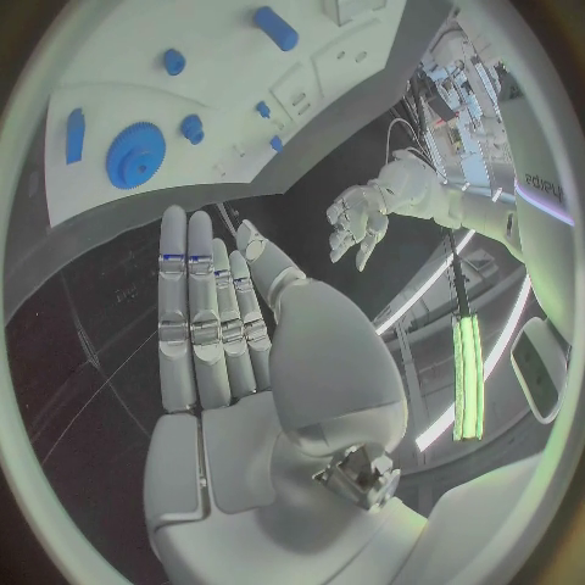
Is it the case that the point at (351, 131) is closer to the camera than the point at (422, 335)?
yes
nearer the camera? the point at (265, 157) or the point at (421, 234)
The point at (265, 157).
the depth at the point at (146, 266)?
Close to 54.5 cm.
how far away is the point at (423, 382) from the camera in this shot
204.2 cm or so.
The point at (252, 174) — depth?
The depth is 35.3 cm.
